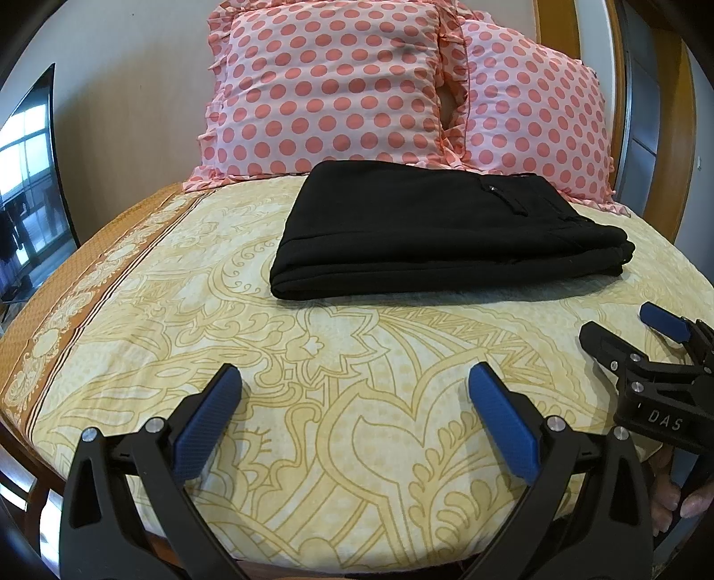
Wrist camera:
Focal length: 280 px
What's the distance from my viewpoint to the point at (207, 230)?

about 25.2 centimeters

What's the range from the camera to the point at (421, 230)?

about 16.2 centimeters

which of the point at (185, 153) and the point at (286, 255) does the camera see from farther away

the point at (185, 153)

